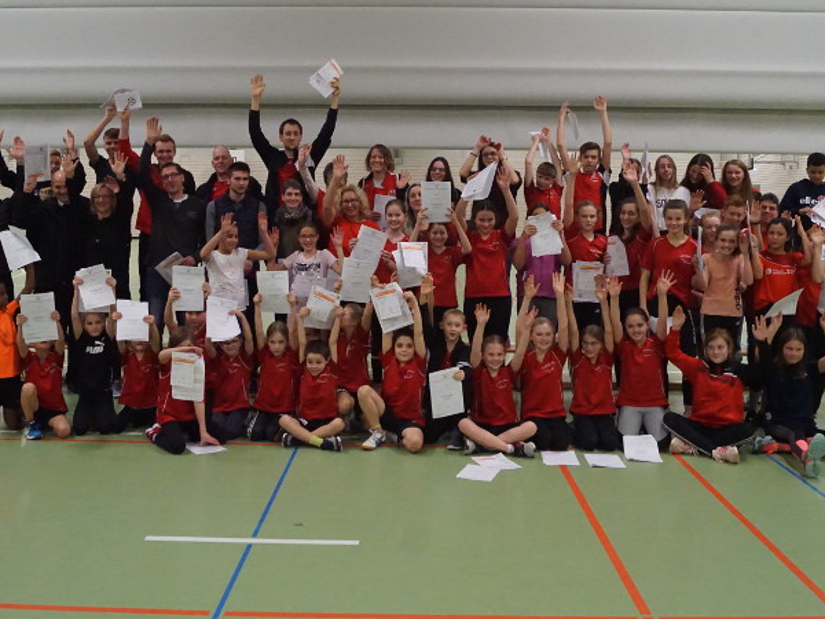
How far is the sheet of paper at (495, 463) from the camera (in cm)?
448.4
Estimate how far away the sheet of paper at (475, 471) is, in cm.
429.3
